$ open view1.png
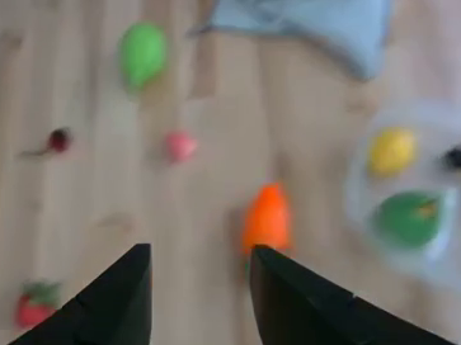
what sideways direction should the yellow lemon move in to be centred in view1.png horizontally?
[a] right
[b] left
b
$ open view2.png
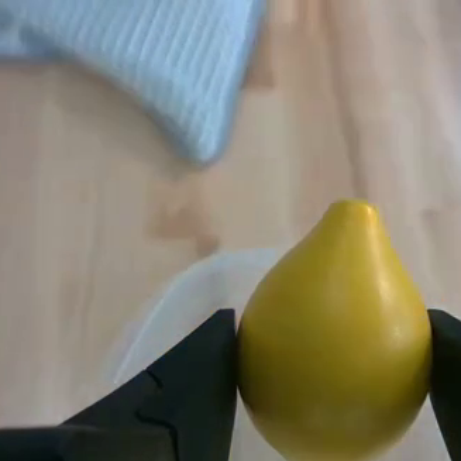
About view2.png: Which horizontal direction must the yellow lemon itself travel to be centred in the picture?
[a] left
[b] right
a
